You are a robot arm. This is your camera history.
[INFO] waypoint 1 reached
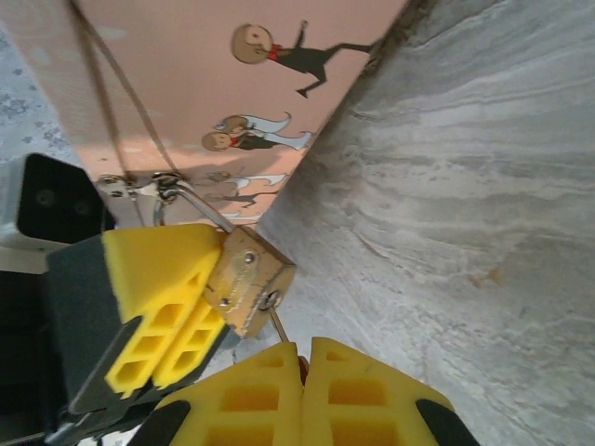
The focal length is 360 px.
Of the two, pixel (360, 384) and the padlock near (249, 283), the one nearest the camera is pixel (360, 384).
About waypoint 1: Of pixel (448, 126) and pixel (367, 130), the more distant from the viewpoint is pixel (367, 130).
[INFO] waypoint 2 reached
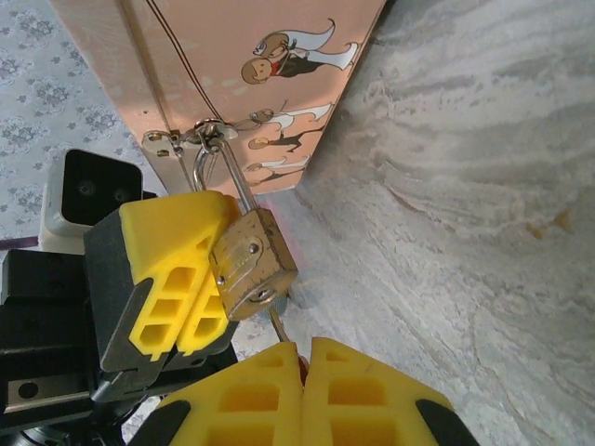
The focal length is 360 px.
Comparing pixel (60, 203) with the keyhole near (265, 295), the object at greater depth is pixel (60, 203).
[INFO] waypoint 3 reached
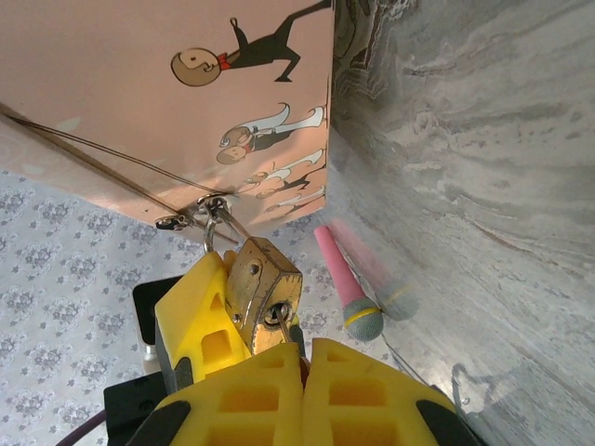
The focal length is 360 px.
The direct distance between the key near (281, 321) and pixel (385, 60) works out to 93 millimeters.
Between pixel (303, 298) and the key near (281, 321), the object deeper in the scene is pixel (303, 298).
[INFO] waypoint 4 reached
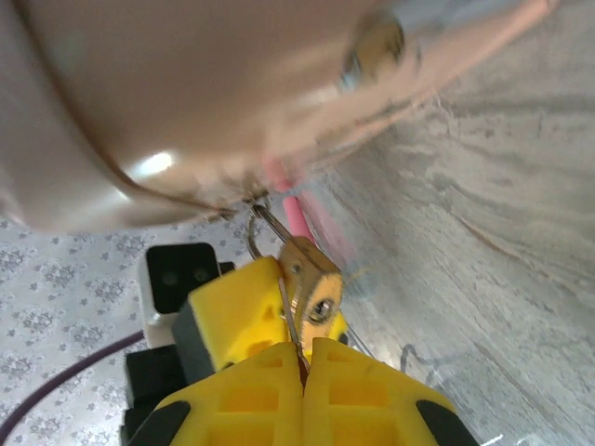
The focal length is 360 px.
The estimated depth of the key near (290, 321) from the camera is 123 millimeters.
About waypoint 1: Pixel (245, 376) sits 73 millimeters from the camera.
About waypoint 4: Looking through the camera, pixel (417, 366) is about 250 millimeters away.
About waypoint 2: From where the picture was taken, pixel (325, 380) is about 71 millimeters away.
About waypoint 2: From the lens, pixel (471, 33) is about 86 millimeters away.
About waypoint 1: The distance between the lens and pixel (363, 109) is 148 millimeters.
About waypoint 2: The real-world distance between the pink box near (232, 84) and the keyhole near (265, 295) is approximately 72 millimeters.
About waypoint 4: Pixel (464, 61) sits 79 millimeters from the camera.
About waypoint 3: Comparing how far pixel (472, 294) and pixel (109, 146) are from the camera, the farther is pixel (472, 294).
